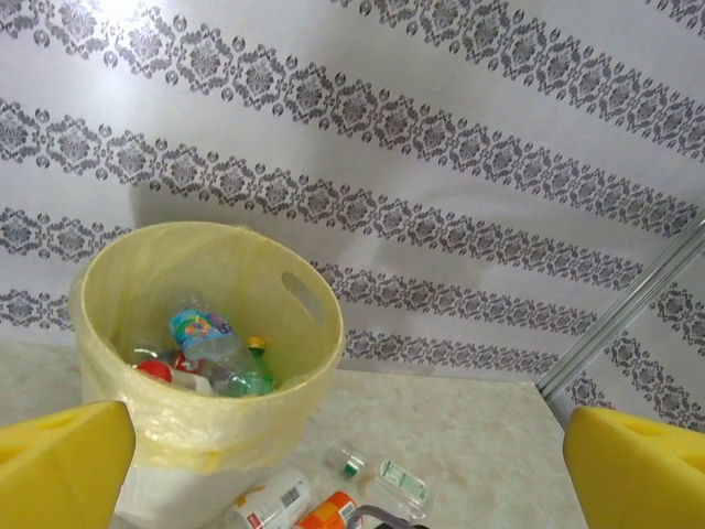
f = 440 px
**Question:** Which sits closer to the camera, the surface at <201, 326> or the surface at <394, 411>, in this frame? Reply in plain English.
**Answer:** The surface at <201, 326>, it seems.

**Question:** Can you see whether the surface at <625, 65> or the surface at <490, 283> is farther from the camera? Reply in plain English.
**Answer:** My answer is the surface at <490, 283>.

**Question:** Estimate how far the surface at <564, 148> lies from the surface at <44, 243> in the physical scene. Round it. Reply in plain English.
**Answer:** roughly 29 inches

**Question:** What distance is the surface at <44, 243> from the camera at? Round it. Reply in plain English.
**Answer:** Its depth is about 22 inches.

